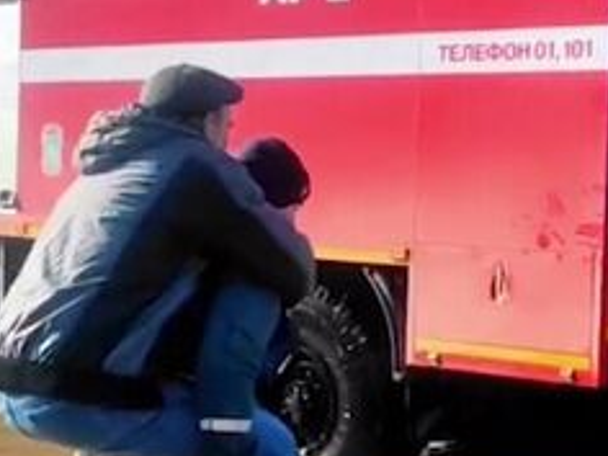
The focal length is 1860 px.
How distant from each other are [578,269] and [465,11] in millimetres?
1401

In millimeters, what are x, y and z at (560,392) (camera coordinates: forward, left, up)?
(9895, -1367, -880)

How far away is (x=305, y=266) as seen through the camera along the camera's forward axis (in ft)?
15.0

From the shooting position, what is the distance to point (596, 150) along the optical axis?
8.40m

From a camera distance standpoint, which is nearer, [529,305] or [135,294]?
[135,294]

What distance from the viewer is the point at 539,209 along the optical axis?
8597 mm

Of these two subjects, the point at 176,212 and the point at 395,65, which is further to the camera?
the point at 395,65

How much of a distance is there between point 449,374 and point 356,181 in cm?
113

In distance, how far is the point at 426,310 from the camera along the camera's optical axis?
9087 millimetres

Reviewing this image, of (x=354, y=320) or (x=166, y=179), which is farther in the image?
(x=354, y=320)

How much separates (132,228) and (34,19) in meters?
6.76

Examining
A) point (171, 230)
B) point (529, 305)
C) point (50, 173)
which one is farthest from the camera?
point (50, 173)

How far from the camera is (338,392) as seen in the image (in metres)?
9.60

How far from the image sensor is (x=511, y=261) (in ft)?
28.6

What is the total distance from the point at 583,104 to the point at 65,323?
444 cm

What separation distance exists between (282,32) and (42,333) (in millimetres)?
5402

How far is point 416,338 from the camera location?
912 centimetres

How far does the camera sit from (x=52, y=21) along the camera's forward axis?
35.9 feet

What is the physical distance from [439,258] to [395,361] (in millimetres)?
669

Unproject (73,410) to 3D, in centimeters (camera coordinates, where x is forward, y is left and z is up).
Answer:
(449, 56, -44)

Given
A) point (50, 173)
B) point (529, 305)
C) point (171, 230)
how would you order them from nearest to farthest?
1. point (171, 230)
2. point (529, 305)
3. point (50, 173)

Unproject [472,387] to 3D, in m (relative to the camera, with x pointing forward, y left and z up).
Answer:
(9.83, -0.89, -0.85)

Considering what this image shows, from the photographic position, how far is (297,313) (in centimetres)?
972
